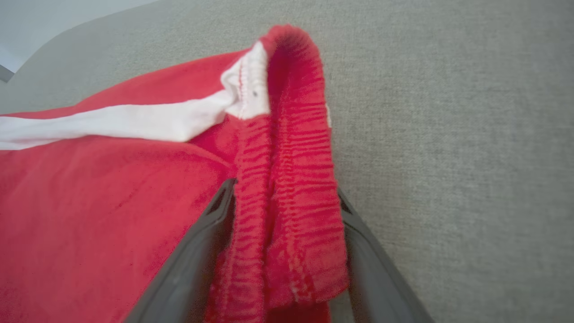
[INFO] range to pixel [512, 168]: 3 inches.
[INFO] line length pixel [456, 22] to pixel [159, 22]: 8 inches.
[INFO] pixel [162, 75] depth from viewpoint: 5 inches.
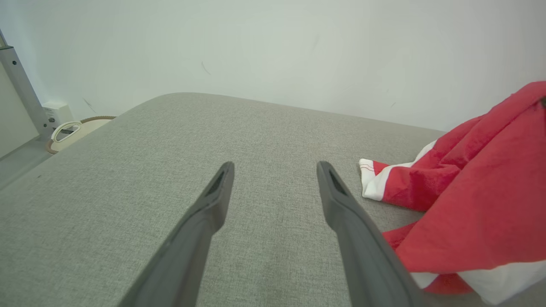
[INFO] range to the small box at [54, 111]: 27 inches.
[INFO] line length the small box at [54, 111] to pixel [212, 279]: 36 inches.
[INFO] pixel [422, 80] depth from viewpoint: 21 inches.
